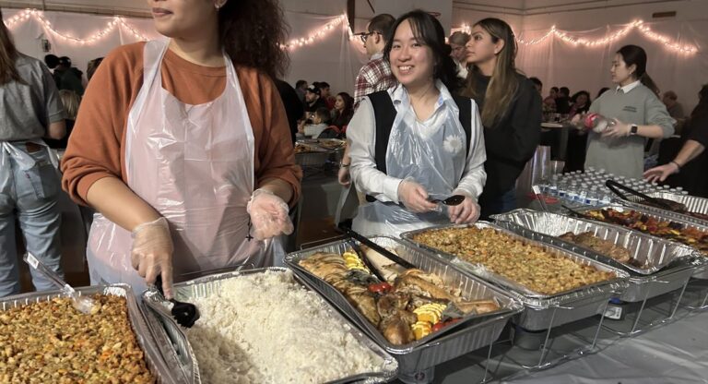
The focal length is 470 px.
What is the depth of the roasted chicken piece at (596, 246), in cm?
162.4
